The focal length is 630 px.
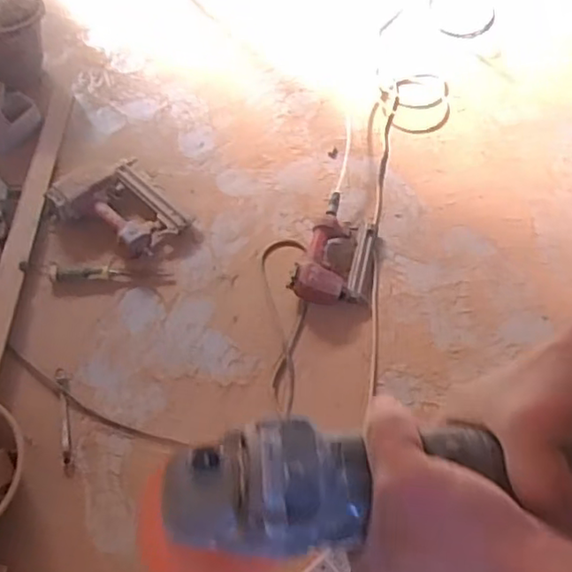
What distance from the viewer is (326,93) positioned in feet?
5.581

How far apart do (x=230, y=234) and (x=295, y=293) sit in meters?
0.237

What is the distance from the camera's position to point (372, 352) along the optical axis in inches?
51.01

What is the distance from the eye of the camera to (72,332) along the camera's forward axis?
1.259 m

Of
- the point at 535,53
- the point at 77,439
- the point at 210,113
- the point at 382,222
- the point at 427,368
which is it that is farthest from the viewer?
the point at 535,53

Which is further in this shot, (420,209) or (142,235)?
(420,209)

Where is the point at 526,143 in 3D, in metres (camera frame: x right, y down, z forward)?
(0.619, -0.367, 1.656)

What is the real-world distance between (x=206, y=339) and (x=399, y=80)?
3.069 ft

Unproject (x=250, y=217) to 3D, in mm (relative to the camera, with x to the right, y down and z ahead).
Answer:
(-83, -161, 1475)

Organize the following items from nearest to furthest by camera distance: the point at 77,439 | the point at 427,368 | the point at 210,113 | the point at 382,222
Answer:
the point at 77,439 → the point at 427,368 → the point at 382,222 → the point at 210,113

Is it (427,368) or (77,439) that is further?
(427,368)

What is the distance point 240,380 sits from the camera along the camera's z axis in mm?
1234

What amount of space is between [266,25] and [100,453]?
1.300 meters

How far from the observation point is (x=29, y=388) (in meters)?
1.174

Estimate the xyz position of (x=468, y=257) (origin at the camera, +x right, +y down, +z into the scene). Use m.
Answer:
(0.414, -0.064, 1.454)

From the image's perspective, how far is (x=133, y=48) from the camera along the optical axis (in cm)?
207.0

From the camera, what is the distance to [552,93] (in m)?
1.767

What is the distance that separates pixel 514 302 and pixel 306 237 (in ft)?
1.596

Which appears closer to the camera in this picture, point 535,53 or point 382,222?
point 382,222

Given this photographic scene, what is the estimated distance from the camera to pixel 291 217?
1.476 m

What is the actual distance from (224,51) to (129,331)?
3.573 ft

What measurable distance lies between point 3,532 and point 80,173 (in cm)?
77.6

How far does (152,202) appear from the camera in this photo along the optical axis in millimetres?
1421
